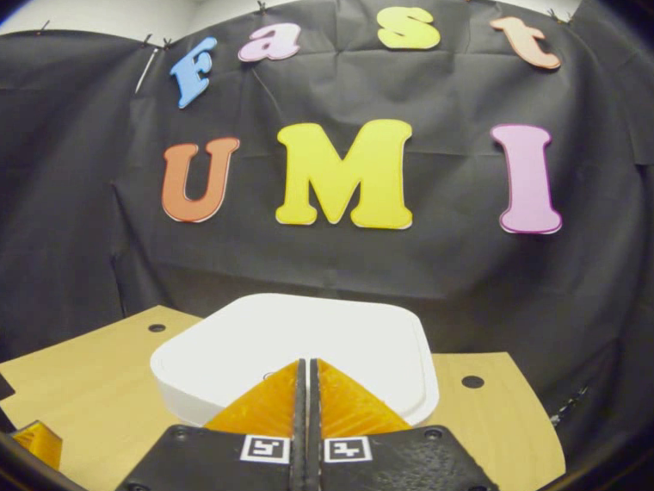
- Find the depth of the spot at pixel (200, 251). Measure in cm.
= 79.5
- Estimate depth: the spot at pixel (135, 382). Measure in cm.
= 41.9
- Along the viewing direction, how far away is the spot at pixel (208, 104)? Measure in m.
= 0.776
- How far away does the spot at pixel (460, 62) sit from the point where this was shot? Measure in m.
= 0.526
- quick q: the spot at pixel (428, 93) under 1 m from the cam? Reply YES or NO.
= YES
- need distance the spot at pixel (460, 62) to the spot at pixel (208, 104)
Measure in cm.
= 82.6
